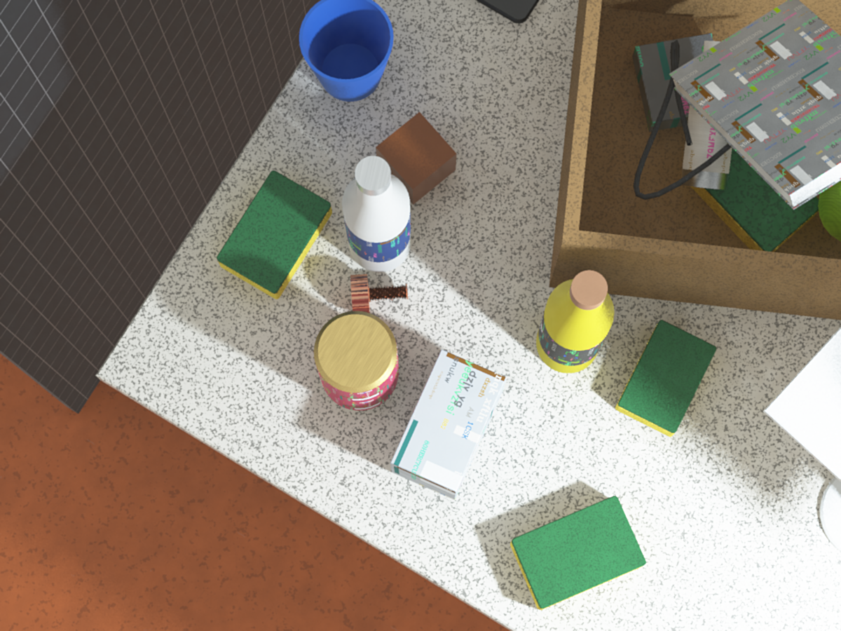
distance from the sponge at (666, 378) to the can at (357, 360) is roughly 1.0ft
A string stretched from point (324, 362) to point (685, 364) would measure 1.1ft.
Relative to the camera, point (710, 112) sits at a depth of 5.2ft.
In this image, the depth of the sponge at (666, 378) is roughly 5.4ft.
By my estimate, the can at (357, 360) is 5.2ft from the camera.
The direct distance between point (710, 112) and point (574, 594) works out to 1.5ft.
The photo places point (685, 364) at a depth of 5.4ft.
